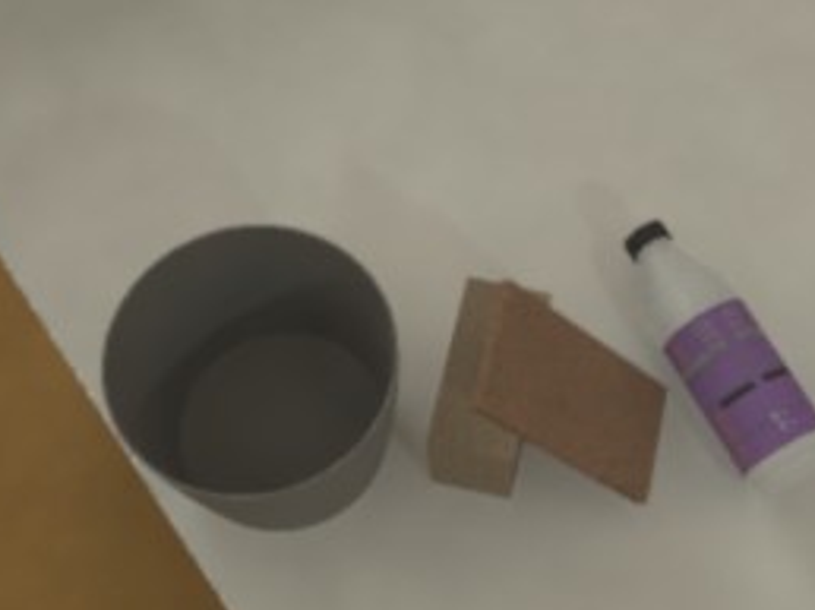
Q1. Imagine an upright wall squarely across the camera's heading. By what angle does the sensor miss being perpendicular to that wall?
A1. about 25 deg

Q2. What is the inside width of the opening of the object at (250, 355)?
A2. about 160mm

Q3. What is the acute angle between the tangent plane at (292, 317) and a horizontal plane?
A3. about 81 deg

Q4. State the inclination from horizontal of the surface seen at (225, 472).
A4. about 0 deg

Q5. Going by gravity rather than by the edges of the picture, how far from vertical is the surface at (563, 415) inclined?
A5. about 44 deg

